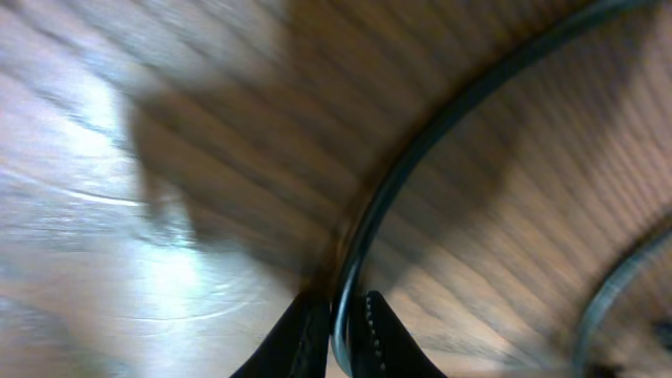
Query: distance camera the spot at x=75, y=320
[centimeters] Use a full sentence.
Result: Seen from the camera, the spot at x=75, y=320 lies at a depth of 8.3 centimeters.
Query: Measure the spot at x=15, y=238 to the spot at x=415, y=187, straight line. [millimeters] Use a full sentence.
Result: The spot at x=15, y=238 and the spot at x=415, y=187 sit about 87 millimeters from each other.
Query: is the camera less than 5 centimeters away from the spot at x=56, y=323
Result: No
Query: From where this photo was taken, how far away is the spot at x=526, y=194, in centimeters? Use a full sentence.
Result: Seen from the camera, the spot at x=526, y=194 lies at a depth of 9.2 centimeters.
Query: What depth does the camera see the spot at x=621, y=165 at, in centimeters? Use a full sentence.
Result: In this image, the depth of the spot at x=621, y=165 is roughly 9.4 centimeters.
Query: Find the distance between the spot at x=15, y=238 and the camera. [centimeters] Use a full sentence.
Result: Measured from the camera, the spot at x=15, y=238 is 6.9 centimeters away.
